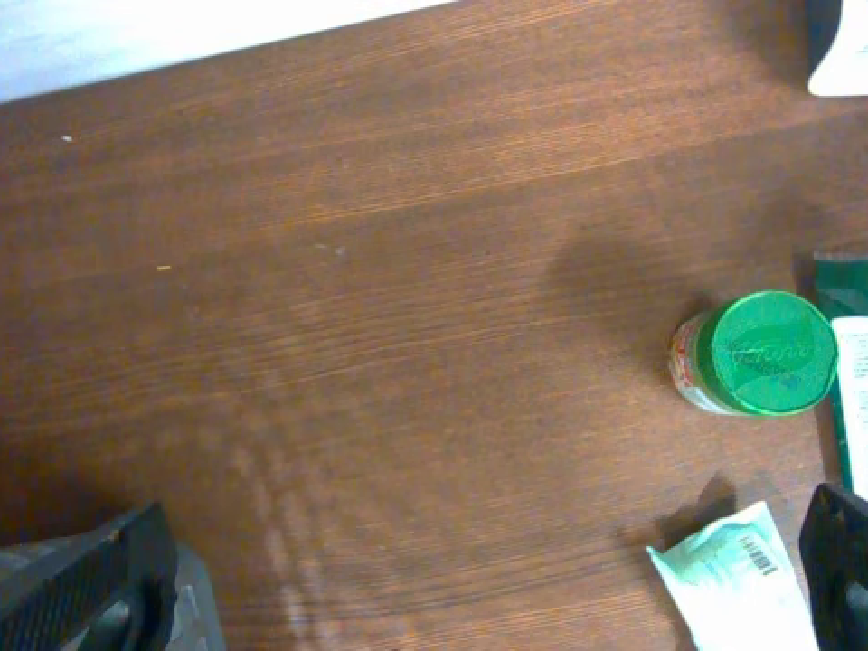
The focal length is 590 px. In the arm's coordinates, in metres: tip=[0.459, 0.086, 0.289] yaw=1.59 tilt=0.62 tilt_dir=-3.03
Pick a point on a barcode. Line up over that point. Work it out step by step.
Barcode: at (764, 563)
Spot straight below the gripper: (499, 450)
Error right in the image ~ 0.155 m
Error up in the image ~ -0.063 m
Image right, in the arm's axes = (cos(yaw), sin(yaw)) = (cos(1.59), sin(1.59)) = (-0.019, 1.000)
Image up, in the arm's axes = (-sin(yaw), cos(yaw)) = (-1.000, -0.019)
Move = error right * image right + error up * image up = 0.155 * (-0.019, 1.000) + (-0.063) * (-1.000, -0.019) = (0.060, 0.156) m
New position = tip + move = (0.459, 0.086) + (0.060, 0.156) = (0.519, 0.242) m
Distance to move = sqrt(0.060**2 + 0.156**2) = 0.167 m
Already lined up (within 0.02 m)? 0.167 >= 0.02, so no
